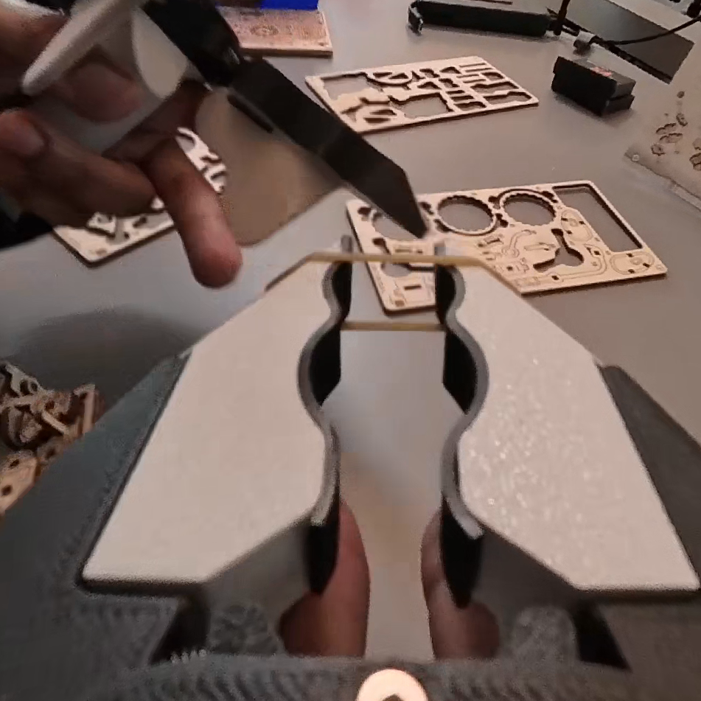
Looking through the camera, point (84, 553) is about 7 cm away.
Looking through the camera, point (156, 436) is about 8 cm away.
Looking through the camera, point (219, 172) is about 36 cm away.
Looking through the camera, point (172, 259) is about 31 cm away.
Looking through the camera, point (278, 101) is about 21 cm away.
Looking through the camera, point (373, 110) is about 42 cm away.
